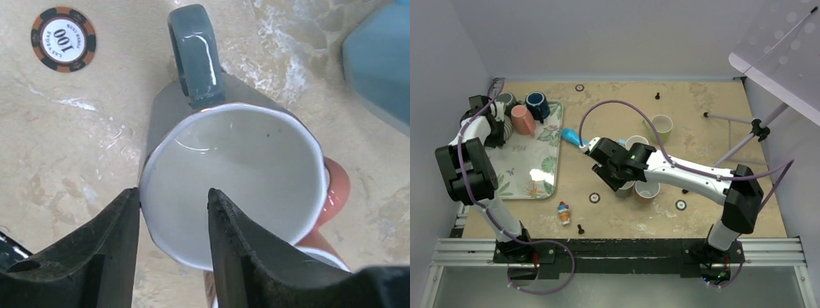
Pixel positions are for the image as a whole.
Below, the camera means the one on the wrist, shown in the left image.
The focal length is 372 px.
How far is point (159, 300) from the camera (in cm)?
32.6
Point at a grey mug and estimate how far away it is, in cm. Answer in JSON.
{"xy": [235, 173], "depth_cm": 18.8}
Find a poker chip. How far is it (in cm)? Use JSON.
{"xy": [63, 39], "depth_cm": 23.1}
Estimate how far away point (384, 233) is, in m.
0.320
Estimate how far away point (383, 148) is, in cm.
28.7
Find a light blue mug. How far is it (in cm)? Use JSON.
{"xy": [405, 54], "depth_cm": 17.8}
